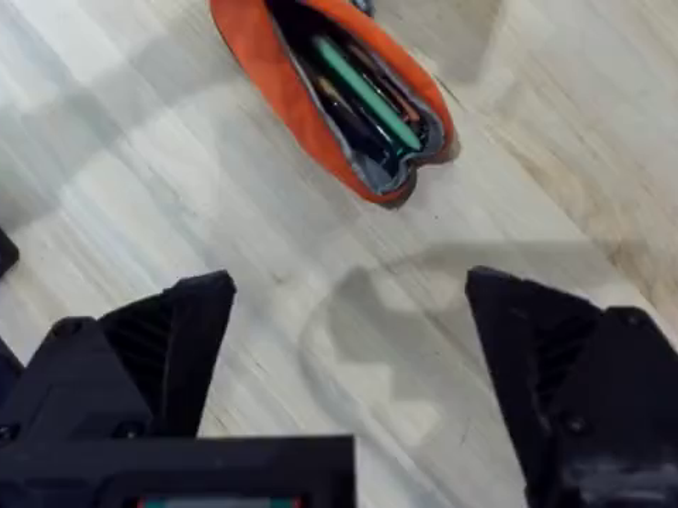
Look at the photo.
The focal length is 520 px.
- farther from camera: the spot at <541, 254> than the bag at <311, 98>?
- Yes.
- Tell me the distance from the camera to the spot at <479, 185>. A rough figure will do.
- 41 cm.
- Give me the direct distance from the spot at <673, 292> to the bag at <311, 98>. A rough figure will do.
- 31 cm.
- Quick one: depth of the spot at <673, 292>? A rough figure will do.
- 39 cm.
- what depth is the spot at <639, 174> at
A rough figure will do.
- 39 cm.
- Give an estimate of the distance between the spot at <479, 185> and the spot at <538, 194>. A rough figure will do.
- 5 cm.
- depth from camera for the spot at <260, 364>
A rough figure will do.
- 45 cm.
